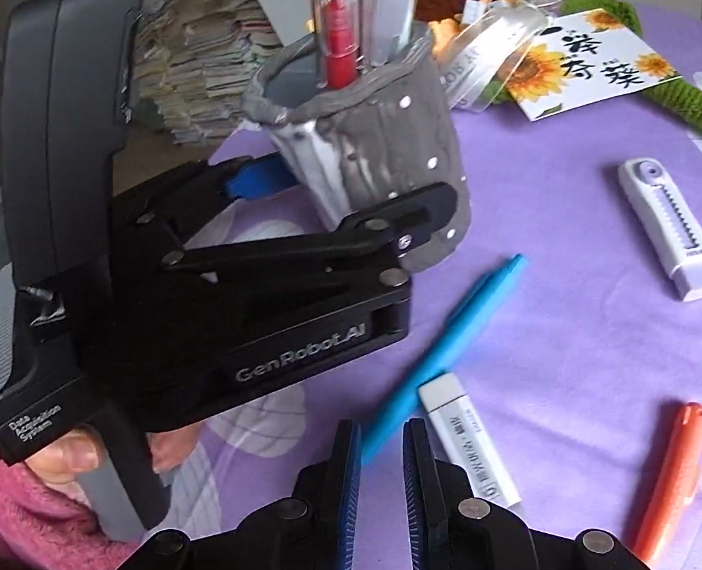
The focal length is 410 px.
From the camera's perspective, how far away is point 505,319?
0.16 m

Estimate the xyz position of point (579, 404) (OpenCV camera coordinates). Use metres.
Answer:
(0.086, 0.044, 0.131)

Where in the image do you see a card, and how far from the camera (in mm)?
[590,60], 191 mm

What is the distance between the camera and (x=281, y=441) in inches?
6.69

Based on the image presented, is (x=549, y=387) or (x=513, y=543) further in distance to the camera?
(x=549, y=387)

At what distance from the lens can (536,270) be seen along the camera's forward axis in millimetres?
167

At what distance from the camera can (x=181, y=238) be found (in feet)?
0.52

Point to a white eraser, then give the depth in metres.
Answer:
(468, 435), 0.134 metres

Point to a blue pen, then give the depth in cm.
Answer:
(445, 343), 15.9 cm

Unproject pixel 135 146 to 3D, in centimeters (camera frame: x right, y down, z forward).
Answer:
(-117.1, -76.9, 189.8)

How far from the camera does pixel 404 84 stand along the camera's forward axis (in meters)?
0.12

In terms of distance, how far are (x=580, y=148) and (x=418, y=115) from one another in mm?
125

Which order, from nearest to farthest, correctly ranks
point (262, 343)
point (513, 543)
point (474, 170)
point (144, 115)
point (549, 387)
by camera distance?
1. point (513, 543)
2. point (262, 343)
3. point (549, 387)
4. point (474, 170)
5. point (144, 115)

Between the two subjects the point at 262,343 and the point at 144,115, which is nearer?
the point at 262,343

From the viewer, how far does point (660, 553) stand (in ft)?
0.28

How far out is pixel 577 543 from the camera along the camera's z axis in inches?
2.40

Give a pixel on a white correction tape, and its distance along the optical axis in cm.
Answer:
[666, 225], 13.7 cm

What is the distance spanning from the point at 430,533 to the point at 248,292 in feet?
0.23

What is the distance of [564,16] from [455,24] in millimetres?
82

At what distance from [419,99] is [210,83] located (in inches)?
50.09

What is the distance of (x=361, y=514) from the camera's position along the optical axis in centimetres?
14.1

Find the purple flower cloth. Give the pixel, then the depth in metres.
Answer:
(617,337), 0.137 metres

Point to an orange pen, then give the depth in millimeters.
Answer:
[670, 475], 96 millimeters
